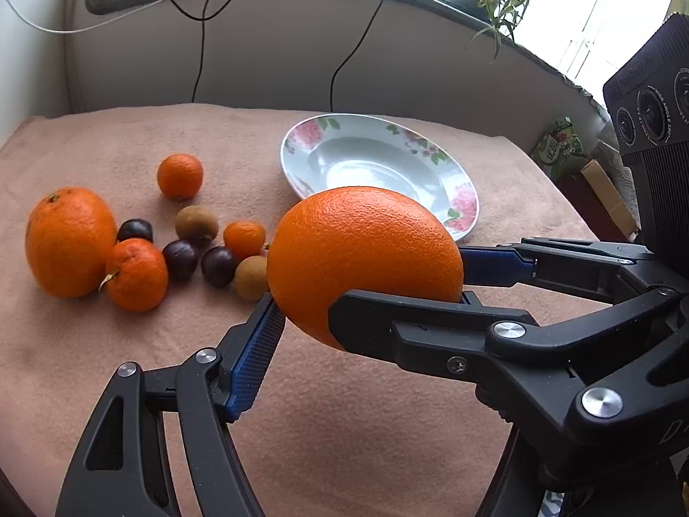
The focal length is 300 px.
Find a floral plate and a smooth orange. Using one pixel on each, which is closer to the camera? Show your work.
Floral plate: pixel (331, 151), depth ≈ 27.7 cm
Smooth orange: pixel (342, 240), depth ≈ 8.7 cm
Compare the depths: 8.7 < 27.7
Closer to the camera: smooth orange
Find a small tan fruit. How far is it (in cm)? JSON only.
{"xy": [251, 283], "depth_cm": 15.3}
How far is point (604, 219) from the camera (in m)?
0.663
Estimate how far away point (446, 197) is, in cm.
27.2
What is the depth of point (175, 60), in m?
0.335
